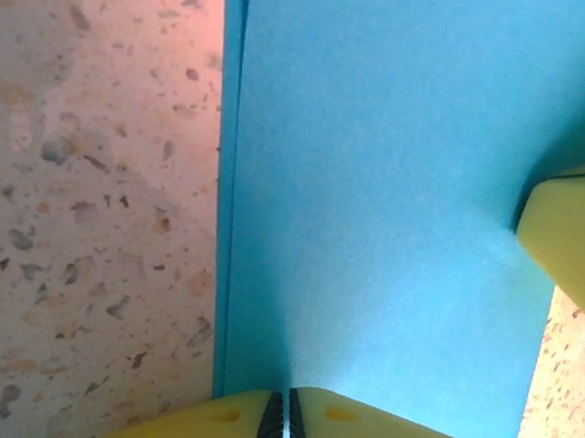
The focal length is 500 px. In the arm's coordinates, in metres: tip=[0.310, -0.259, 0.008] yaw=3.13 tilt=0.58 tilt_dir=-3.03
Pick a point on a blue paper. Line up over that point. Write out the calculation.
Blue paper: pixel (434, 63)
Spot straight below the gripper: (279, 408)
Error right in the image: about 0.031 m
Error up in the image: about 0.059 m
Image right, in the arm's axes = (cos(yaw), sin(yaw)) = (cos(3.13), sin(3.13)) = (-1.000, 0.012)
Image up, in the arm's axes = (-sin(yaw), cos(yaw)) = (-0.012, -1.000)
Move = error right * image right + error up * image up = 0.031 * (-1.000, 0.012) + 0.059 * (-0.012, -1.000) = (-0.032, -0.059) m
Goal = tip + move = (0.310, -0.259) + (-0.032, -0.059) = (0.278, -0.318) m
Distance to move = sqrt((-0.032)^2 + (-0.059)^2) = 0.067 m
Already lined up (within 0.02 m)? 0.067 >= 0.02, so no
